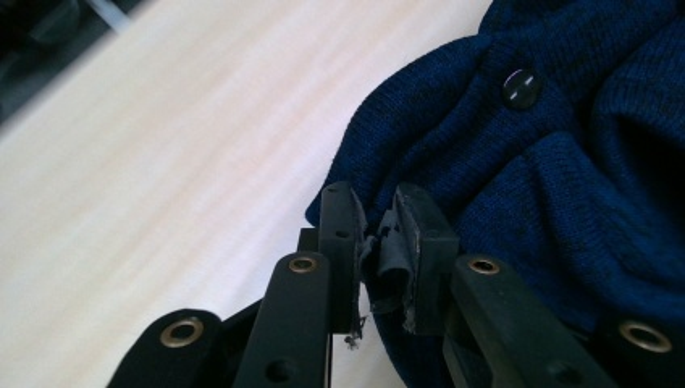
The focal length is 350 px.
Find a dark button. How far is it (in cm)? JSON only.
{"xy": [519, 88], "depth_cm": 9.2}
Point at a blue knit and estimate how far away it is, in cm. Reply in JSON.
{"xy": [566, 186], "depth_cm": 8.9}
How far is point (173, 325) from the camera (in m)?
0.060
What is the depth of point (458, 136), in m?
0.098
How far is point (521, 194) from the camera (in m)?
0.093
